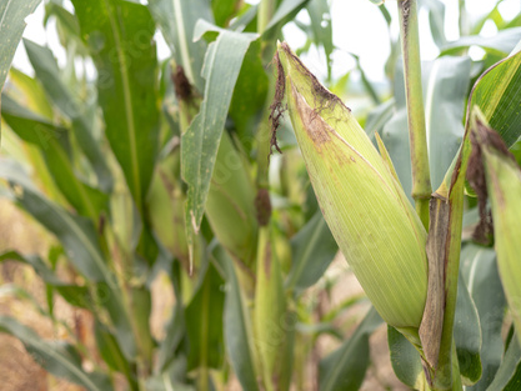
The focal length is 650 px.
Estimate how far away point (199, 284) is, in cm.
82.2
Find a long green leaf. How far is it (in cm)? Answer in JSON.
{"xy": [119, 65], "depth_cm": 73.6}
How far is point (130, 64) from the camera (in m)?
0.733
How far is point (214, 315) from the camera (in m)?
0.864
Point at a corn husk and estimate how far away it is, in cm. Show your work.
Position in the image: (359, 196)
Edges: (281, 44), (419, 324)
Size in the image = sqrt((419 - 281)**2 + (324 - 44)**2) = 312 px
Real size ~ 22.3 cm
Depth = focal length * real size / size in the image = 650 * 22.3 / 312 = 46.5 cm
